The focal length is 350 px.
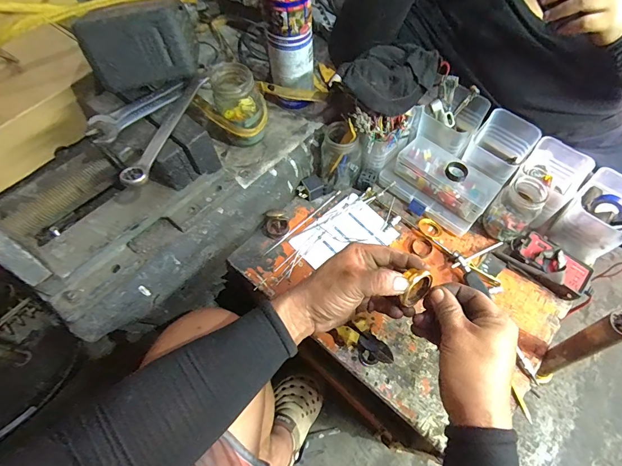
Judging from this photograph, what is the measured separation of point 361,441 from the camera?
0.83 m

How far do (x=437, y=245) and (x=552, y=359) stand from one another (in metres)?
0.22

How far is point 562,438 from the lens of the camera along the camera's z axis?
80.1cm

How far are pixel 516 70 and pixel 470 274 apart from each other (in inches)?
16.44

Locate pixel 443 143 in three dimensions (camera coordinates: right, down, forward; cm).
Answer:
(22.7, -15.3, 57.7)

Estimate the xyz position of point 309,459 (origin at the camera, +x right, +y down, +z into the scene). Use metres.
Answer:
(0.001, 0.525, 0.820)

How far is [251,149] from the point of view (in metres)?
0.55

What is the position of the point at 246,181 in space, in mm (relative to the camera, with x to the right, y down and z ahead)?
(-89, -75, 523)

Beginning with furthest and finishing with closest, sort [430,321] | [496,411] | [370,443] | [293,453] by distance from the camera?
[370,443] > [293,453] > [430,321] > [496,411]

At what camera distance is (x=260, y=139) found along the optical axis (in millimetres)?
557

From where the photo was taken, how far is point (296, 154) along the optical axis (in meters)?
0.55

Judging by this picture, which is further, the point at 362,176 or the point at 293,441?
the point at 293,441

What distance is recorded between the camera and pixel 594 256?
49.2 cm

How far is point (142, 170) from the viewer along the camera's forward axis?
41.2 cm

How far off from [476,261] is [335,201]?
0.25 m

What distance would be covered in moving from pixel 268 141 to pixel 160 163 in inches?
7.03

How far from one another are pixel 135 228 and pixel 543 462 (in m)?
1.00

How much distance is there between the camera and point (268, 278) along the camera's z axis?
531 millimetres

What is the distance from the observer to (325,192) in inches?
23.13

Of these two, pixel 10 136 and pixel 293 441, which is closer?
pixel 10 136

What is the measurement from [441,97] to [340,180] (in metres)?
0.22

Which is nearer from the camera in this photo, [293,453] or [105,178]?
[105,178]

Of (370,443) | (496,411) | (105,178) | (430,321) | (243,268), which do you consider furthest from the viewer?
(370,443)
